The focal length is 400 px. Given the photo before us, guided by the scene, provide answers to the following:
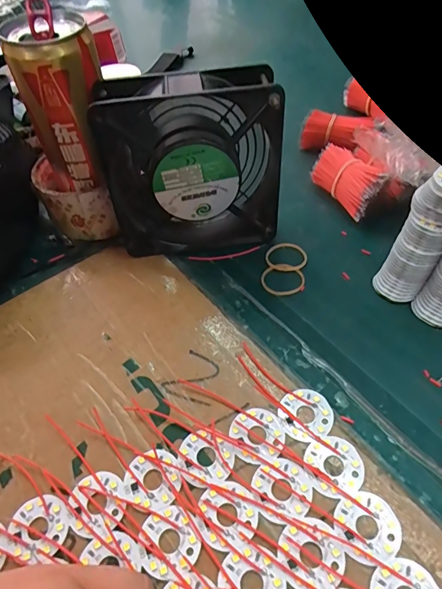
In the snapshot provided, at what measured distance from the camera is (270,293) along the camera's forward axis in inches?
11.67

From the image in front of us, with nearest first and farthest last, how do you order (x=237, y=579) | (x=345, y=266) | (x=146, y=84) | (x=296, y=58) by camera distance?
(x=237, y=579)
(x=146, y=84)
(x=345, y=266)
(x=296, y=58)

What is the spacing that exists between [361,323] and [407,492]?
10.6 centimetres

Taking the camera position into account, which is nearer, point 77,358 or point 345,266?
point 77,358

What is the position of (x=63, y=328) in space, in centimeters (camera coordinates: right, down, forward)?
(-11.1, 2.4, 28.5)

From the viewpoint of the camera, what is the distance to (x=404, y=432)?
8.95 inches

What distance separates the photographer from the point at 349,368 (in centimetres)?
25.4

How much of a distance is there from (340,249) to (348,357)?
0.322 feet

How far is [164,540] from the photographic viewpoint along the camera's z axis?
0.655ft

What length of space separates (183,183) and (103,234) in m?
0.10

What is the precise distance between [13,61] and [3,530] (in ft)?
0.89

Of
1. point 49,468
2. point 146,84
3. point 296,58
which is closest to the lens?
point 49,468

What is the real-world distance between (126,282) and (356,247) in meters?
0.18

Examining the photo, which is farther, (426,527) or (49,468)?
(49,468)

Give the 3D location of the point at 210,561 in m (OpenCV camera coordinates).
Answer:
(-0.005, 0.128, 0.193)

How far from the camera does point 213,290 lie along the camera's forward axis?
301 mm

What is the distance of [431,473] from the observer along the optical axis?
21.4 cm

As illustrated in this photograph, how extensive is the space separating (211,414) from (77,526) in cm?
8.9

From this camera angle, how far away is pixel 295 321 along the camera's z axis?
0.919 ft

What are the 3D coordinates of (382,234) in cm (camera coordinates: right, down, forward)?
(12.8, -4.8, 32.0)

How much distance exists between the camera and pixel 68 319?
11.36 inches

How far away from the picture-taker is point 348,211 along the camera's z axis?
1.081 feet

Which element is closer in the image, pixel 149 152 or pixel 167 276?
pixel 149 152
